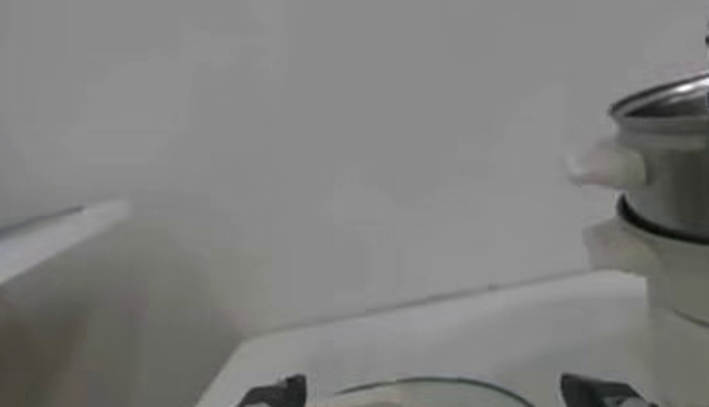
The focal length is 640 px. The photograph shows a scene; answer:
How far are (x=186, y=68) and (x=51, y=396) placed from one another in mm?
498

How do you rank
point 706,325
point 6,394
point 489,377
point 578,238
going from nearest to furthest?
point 706,325, point 489,377, point 578,238, point 6,394

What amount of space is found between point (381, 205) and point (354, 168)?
54 millimetres

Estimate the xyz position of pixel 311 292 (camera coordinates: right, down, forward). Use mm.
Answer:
(-52, 113, 807)

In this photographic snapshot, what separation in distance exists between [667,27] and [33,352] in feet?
2.93

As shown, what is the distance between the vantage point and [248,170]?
30.94 inches

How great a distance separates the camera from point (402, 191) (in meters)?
0.76

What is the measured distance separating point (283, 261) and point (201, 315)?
135 mm

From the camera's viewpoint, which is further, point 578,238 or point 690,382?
point 578,238

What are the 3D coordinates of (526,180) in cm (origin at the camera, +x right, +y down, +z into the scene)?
(20.2, -2.7, 73.7)

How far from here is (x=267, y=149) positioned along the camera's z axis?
77.7cm

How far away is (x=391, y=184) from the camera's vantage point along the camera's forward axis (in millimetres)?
763

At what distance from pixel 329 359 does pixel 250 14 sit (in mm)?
399

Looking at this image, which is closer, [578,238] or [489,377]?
[489,377]

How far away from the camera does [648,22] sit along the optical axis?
2.234 ft

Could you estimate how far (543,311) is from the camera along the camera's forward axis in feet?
2.19

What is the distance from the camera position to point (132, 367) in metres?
0.87

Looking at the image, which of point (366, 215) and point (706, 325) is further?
point (366, 215)

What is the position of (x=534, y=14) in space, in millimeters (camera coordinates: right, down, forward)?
(198, -206, 699)

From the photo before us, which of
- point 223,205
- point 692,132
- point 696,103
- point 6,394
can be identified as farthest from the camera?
point 6,394

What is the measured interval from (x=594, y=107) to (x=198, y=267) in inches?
20.40

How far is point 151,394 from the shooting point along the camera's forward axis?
0.87 meters

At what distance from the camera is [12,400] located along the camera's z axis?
90.7cm
